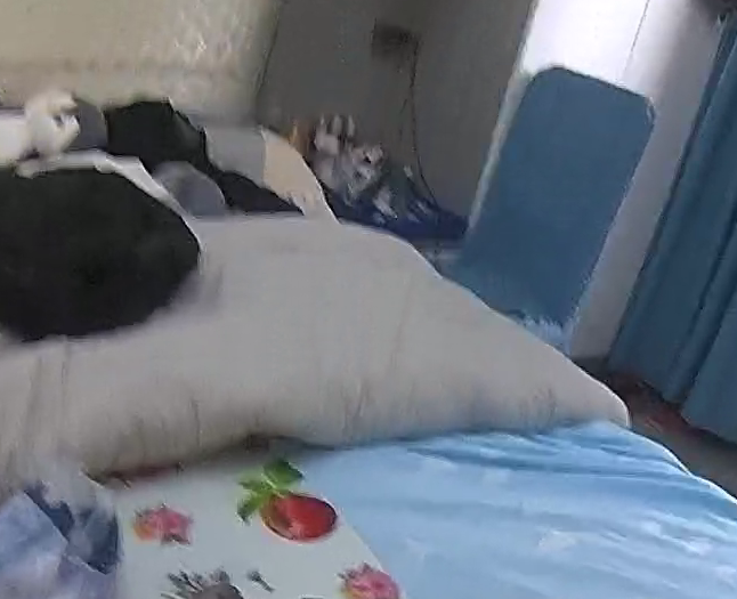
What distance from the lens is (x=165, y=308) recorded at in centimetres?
89.4

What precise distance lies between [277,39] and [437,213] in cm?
58.1

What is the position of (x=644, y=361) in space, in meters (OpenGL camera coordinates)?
(0.830, -0.177, -2.491)

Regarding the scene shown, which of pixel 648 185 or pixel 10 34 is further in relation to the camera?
pixel 648 185

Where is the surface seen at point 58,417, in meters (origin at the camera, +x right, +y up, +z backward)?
(-0.260, -0.090, -0.677)

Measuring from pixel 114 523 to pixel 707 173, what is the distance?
6.960 ft

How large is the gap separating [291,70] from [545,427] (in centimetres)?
138.9

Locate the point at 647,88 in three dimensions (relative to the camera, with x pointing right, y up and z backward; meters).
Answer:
(0.716, 0.574, -2.131)

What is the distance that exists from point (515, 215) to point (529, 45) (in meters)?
0.39

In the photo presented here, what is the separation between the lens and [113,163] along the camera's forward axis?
127.5cm

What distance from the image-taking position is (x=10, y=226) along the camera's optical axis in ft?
2.88

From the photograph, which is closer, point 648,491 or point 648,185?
point 648,491

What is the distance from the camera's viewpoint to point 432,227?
200.0 cm

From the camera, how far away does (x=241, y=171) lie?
5.262ft

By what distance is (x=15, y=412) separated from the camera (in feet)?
2.16

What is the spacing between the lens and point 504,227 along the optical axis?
6.333ft

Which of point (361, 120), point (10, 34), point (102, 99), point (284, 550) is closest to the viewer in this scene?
point (284, 550)

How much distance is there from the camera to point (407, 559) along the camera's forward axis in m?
0.69

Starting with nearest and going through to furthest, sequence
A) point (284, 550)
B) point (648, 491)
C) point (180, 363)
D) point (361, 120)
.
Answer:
point (284, 550), point (180, 363), point (648, 491), point (361, 120)

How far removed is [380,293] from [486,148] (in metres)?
1.02

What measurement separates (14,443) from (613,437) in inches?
25.80

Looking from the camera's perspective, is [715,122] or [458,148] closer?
[458,148]

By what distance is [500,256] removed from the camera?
193.8 centimetres
